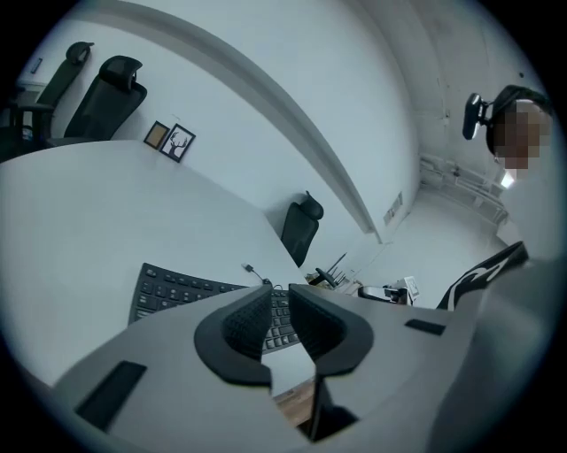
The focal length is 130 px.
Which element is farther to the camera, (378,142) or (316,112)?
(378,142)

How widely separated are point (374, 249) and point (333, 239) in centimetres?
123.1

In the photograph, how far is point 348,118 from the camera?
805mm

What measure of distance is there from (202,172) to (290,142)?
2.089ft

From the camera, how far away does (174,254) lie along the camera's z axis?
0.22 meters

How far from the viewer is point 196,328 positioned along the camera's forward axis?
49 mm

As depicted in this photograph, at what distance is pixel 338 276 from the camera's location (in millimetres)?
2137

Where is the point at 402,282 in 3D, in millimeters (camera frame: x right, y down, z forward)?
(318, 155, 268)

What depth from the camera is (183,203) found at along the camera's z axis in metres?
0.38

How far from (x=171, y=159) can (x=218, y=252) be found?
0.72 meters

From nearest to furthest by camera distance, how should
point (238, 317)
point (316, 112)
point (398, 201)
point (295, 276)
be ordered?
point (238, 317) → point (295, 276) → point (316, 112) → point (398, 201)

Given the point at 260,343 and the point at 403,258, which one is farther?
the point at 403,258

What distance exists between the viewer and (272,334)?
0.20 meters

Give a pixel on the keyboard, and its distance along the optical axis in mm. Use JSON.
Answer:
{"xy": [173, 289], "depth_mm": 144}

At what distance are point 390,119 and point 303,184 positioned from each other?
1.23m

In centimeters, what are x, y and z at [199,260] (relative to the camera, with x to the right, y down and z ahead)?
(-17.9, 7.8, 25.6)

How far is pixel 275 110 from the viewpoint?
731mm

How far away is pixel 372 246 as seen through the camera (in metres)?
2.11
